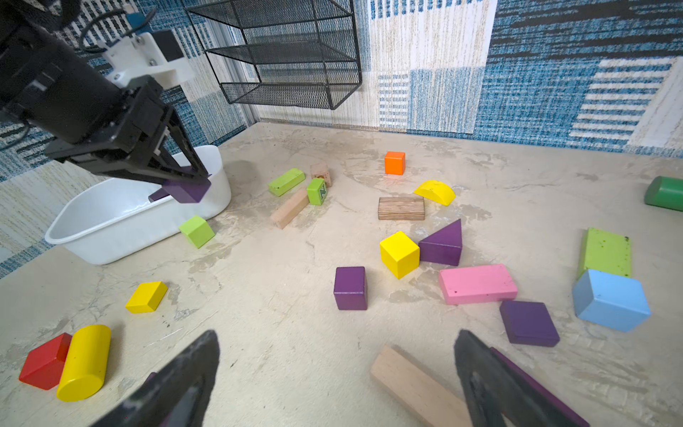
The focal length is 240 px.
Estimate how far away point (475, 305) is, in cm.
22.7
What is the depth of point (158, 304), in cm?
29.1
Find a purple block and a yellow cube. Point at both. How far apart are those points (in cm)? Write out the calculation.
Purple block: at (349, 279), depth ~ 23.6 cm
Yellow cube: at (399, 249), depth ~ 25.1 cm
Difference in the image plane ~ 5.8 cm
Depth difference = 25.1 - 23.6 = 1.5 cm
Straight-line distance = sqrt(difference in the image plane**2 + depth difference**2) = sqrt(5.8**2 + 1.5**2) = 6.0 cm
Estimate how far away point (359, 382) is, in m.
0.199
